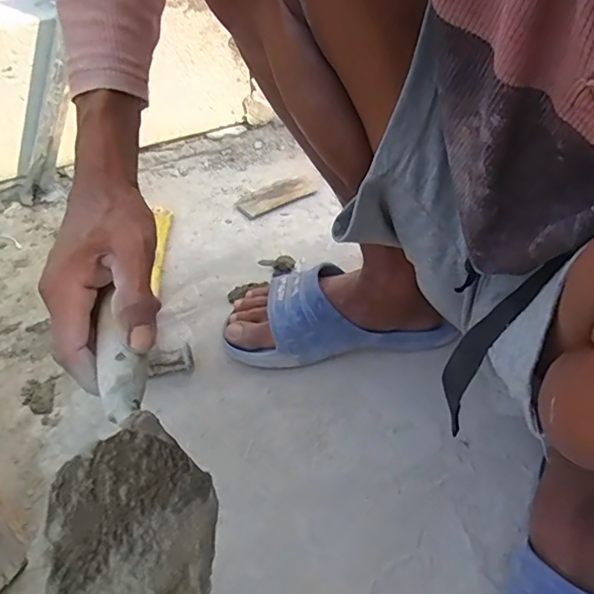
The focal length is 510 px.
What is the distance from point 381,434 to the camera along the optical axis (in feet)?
1.665

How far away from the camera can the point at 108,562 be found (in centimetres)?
22.9

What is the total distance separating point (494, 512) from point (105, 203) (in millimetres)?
412

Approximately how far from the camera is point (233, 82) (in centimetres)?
75.9

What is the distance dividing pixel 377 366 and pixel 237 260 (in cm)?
23.6

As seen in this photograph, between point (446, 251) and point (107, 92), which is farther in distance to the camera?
point (446, 251)

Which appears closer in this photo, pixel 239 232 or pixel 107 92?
pixel 107 92

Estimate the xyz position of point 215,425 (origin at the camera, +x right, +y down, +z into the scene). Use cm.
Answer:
(-8.2, 13.0, 51.6)

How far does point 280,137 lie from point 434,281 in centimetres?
50.3

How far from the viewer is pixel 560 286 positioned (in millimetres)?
243

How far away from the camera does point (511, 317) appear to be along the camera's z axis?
1.011ft

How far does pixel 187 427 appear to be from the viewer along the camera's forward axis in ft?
1.669

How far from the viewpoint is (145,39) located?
0.362 meters

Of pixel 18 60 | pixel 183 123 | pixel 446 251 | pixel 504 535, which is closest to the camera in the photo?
pixel 446 251

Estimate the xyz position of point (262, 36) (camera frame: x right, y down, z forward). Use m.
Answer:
(-0.022, -0.162, 0.319)

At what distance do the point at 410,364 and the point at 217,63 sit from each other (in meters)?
0.498

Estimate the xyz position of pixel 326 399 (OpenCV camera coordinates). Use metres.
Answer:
(0.031, 0.109, 0.543)

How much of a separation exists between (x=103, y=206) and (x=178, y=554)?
0.210 m

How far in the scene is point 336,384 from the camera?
0.555 metres

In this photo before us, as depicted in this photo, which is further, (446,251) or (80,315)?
(446,251)

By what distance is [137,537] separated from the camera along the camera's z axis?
242mm

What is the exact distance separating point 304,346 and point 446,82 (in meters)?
0.340

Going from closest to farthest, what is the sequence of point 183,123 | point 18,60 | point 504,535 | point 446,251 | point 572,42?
point 572,42, point 446,251, point 504,535, point 18,60, point 183,123
